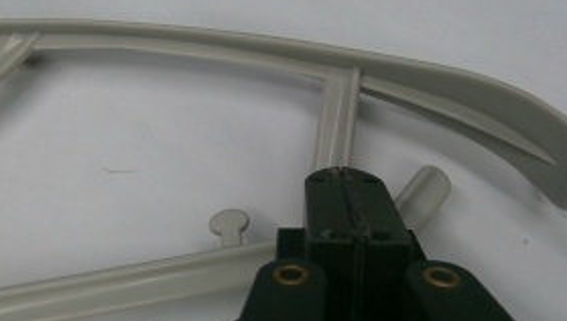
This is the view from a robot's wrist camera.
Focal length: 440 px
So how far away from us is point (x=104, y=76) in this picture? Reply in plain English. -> From the lens, point (x=104, y=76) is about 15.1 centimetres away.
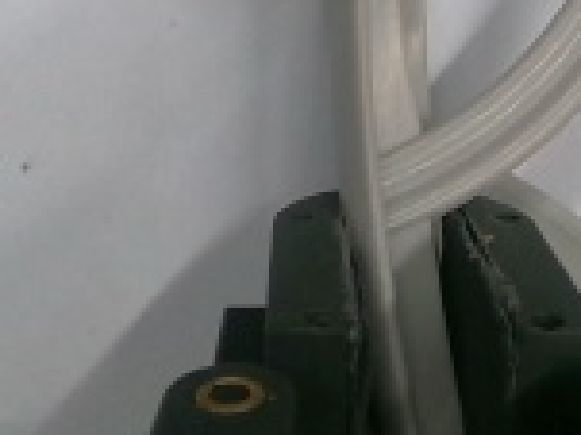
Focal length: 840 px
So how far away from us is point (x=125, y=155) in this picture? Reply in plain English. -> From the lens, point (x=125, y=155) is about 12.3 centimetres away.
